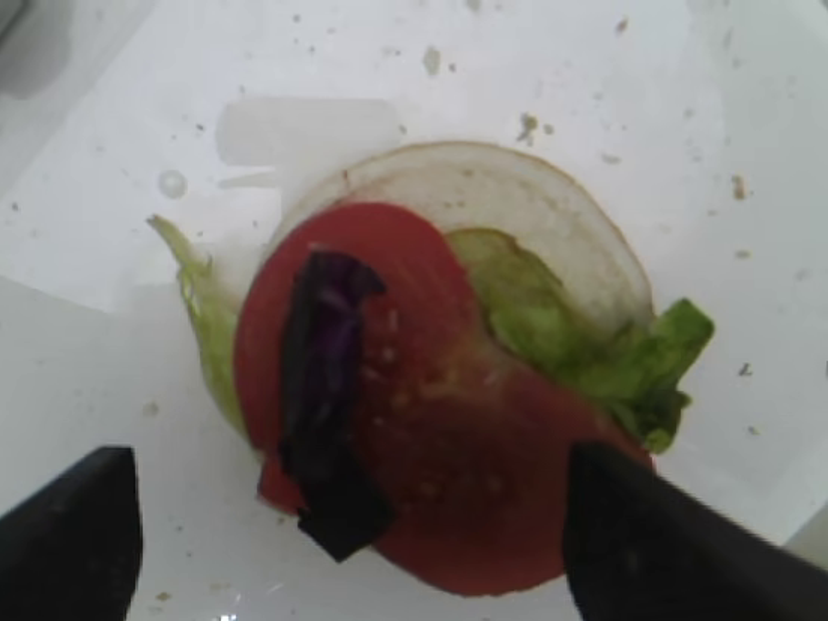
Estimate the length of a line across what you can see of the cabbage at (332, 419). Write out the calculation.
True size ≈ 6.0 cm
Opposite edges: (327, 253), (337, 561)
Apparent size = √((337 - 327)² + (561 - 253)²) = 308 px
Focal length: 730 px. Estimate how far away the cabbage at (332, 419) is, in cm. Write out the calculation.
Depth = focal length · true size / apparent size = 730 · 6.0 / 308 = 14.2 cm
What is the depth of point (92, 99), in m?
0.156
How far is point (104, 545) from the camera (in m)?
0.104
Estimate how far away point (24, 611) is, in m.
0.082
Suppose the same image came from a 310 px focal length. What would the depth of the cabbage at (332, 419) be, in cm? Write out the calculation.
Depth = focal length · true size / apparent size = 310 · 6.0 / 308 = 6.0 cm
